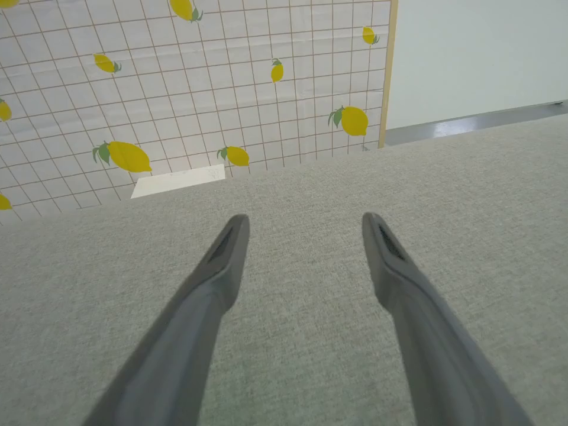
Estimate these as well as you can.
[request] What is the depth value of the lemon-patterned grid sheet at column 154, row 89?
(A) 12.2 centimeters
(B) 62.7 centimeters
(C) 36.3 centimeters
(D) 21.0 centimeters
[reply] (B) 62.7 centimeters
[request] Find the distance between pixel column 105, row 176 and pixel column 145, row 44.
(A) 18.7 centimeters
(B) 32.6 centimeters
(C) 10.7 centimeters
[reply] (B) 32.6 centimeters
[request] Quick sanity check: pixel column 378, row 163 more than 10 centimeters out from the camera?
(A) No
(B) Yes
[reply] (B) Yes
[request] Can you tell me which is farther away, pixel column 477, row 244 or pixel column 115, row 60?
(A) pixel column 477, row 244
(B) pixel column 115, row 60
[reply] (B) pixel column 115, row 60
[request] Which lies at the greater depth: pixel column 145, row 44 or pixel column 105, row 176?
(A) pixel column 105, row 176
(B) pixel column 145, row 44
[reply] (A) pixel column 105, row 176
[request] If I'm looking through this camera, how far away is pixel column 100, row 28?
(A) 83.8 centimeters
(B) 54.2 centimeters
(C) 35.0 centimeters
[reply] (B) 54.2 centimeters
